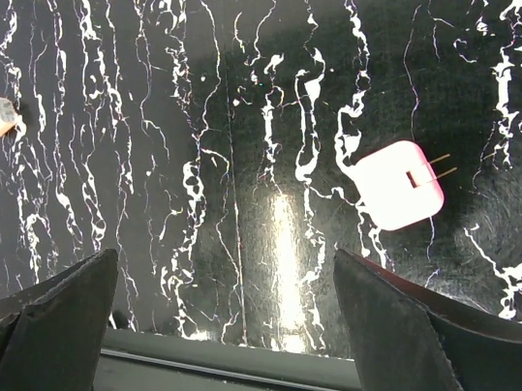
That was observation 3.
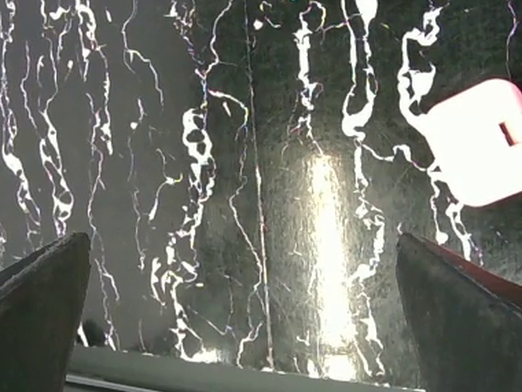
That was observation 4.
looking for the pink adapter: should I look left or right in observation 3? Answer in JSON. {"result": "right"}
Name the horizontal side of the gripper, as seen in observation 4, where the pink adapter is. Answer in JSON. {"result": "right"}
